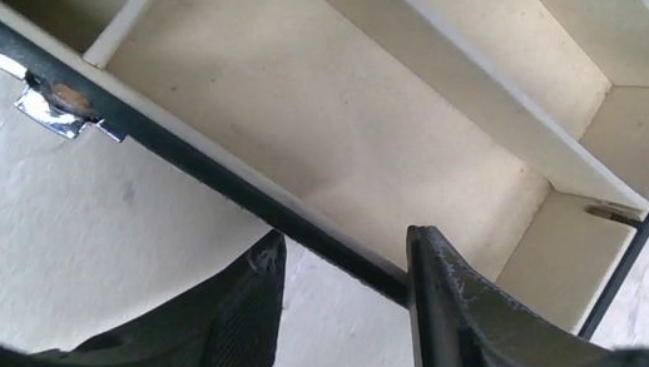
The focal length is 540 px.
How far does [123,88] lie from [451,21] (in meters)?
0.11

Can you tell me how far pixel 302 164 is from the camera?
6.76 inches

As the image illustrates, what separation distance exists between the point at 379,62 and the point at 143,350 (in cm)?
12.1

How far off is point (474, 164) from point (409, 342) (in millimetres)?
73

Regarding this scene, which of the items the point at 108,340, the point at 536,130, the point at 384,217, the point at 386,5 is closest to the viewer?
the point at 108,340

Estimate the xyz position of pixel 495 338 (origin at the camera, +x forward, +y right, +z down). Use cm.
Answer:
(7.6, 2.5, 2.2)

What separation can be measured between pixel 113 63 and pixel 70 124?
22 mm

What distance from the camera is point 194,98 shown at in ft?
0.52

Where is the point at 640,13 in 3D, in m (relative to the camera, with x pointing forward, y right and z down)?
(0.158, 0.101, -0.054)

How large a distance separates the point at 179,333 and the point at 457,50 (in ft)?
0.33

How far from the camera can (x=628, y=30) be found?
170 millimetres

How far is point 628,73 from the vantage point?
192mm

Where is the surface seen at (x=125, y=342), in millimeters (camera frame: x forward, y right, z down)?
(79, -27, 22)

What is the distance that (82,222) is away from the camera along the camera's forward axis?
16.1 centimetres

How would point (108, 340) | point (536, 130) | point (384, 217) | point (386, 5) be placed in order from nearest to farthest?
point (108, 340), point (386, 5), point (536, 130), point (384, 217)

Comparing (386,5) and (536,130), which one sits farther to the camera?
(536,130)

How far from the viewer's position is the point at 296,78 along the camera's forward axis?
16.6 cm

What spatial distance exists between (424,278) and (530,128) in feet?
0.23

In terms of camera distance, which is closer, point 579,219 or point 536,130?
point 536,130

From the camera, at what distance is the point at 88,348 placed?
7.9 centimetres

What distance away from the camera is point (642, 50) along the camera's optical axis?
0.574ft

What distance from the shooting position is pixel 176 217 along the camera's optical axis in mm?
169

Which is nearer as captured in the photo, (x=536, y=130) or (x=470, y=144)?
(x=536, y=130)
